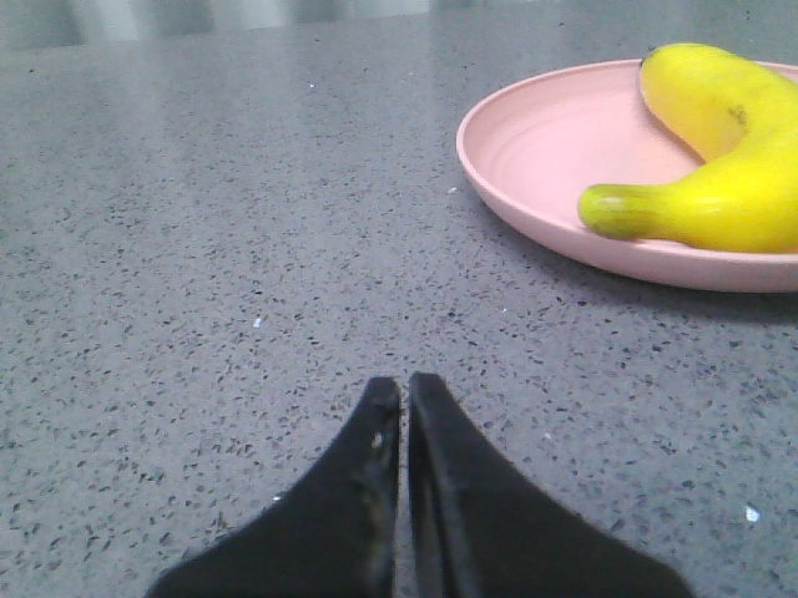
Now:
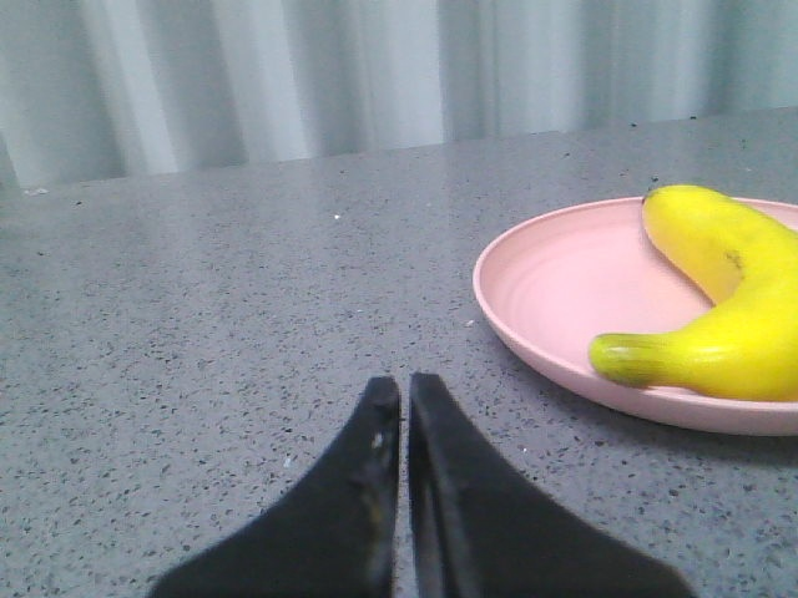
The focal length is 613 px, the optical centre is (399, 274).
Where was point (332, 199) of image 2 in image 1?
[306, 68]
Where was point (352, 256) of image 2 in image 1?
[327, 124]
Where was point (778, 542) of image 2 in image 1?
[763, 394]
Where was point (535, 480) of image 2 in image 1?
[515, 337]
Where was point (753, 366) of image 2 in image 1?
[753, 217]
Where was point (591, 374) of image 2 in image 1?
[579, 229]
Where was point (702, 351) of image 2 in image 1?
[700, 202]
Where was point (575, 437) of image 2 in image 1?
[557, 298]
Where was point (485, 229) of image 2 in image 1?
[471, 99]
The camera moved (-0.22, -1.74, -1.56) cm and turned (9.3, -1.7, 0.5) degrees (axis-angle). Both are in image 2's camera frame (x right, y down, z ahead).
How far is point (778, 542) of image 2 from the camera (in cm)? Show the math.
In image 1: (763, 394)
Lens distortion: small
Corrected for the turn = (763, 394) rotated by (-9.3, 1.7, -0.5) degrees = (808, 502)
Shift in y = 502 - 542 = -40 px
Pixels from centre = 502 - 274 = 228 px
Depth = (focal length * move down - pixels from centre * move ahead) / shift = (613 * (-1.74) - 228 * (-1.56)) / (-40) = (-1066.62 - (-355.68)) / (-40) = -710.94 / (-40) = 17.8 cm
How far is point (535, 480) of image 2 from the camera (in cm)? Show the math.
In image 1: (515, 337)
Lens distortion: small
Corrected for the turn = (515, 337) rotated by (-9.3, 1.7, -0.5) degrees = (539, 440)
Shift in y = 440 - 480 = -40 px
Pixels from centre = 440 - 274 = 166 px
Depth = (focal length * move down - pixels from centre * move ahead) / shift = (613 * (-1.74) - 166 * (-1.56)) / (-40) = (-1066.62 - (-258.96)) / (-40) = -807.66 / (-40) = 20.2 cm
